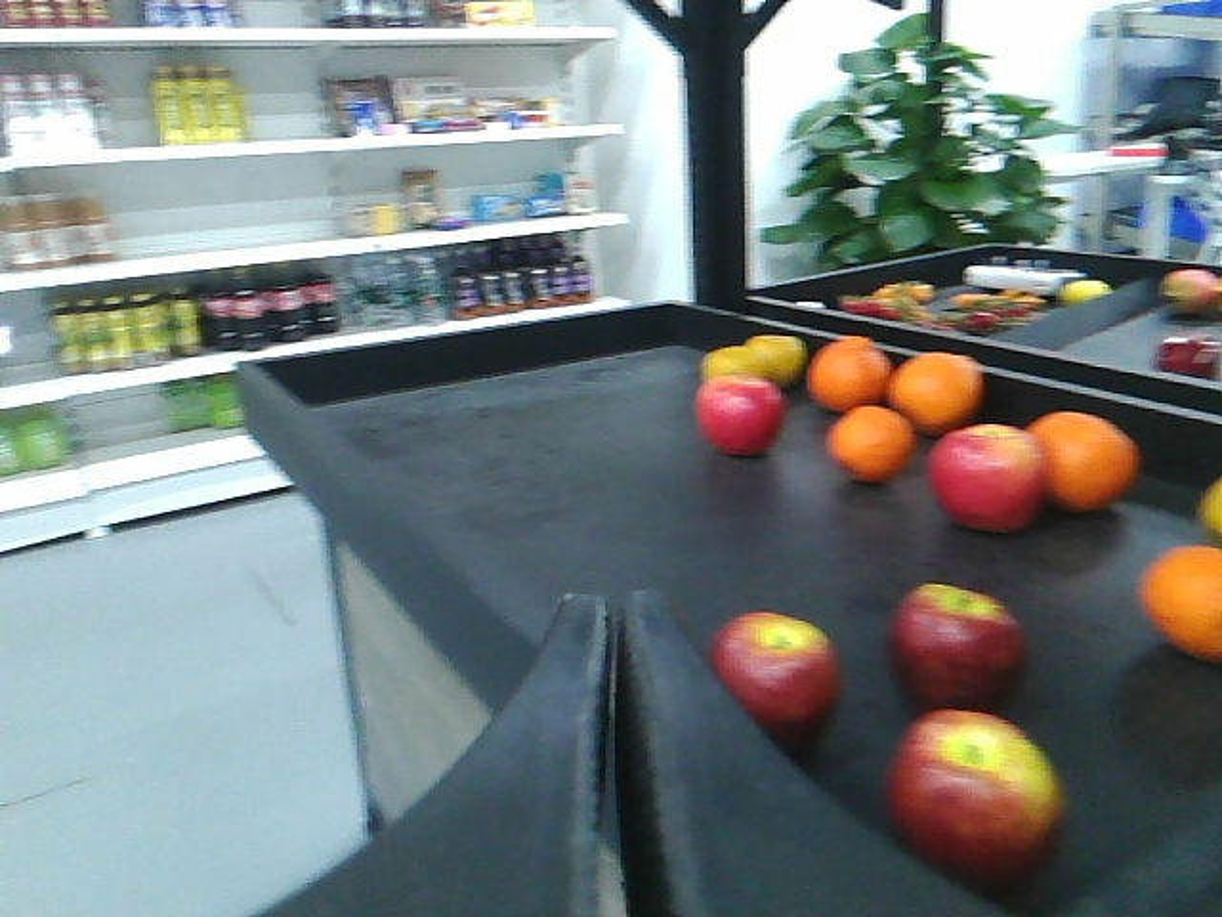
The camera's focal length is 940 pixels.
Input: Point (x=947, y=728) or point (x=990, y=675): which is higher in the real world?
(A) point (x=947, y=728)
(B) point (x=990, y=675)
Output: A
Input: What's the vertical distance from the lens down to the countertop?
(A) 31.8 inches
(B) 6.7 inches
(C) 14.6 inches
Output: C
